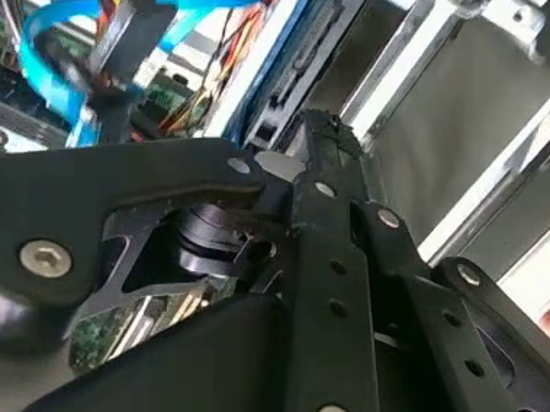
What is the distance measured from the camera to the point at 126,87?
0.493 ft

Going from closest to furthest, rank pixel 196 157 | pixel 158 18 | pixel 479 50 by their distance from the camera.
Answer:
pixel 196 157
pixel 158 18
pixel 479 50

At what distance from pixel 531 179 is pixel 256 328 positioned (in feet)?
0.39

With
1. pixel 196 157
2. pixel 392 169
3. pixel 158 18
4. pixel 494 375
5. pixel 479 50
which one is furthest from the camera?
pixel 392 169

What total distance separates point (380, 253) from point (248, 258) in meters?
0.03

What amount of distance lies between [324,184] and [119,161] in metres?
0.05

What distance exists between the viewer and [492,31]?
0.26 meters

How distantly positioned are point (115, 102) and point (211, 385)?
96mm

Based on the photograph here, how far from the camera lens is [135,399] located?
0.06 metres

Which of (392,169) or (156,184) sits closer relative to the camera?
(156,184)

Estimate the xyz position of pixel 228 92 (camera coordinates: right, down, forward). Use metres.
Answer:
(-0.015, -0.037, 0.187)

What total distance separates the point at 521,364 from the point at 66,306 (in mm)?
79

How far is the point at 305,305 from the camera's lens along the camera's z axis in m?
0.08

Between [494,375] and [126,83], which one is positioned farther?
[126,83]

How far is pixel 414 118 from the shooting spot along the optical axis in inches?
12.00

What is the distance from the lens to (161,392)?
66mm

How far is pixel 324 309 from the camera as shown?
3.19 inches

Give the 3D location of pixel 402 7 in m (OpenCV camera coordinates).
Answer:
(0.037, -0.057, 0.162)

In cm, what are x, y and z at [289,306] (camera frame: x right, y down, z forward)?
(0.2, 1.4, 8.1)

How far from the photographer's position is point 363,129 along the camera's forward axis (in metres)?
0.18

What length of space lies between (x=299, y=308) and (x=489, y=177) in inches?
4.64

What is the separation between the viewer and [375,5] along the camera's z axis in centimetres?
16.3

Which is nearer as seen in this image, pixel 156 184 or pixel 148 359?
pixel 148 359
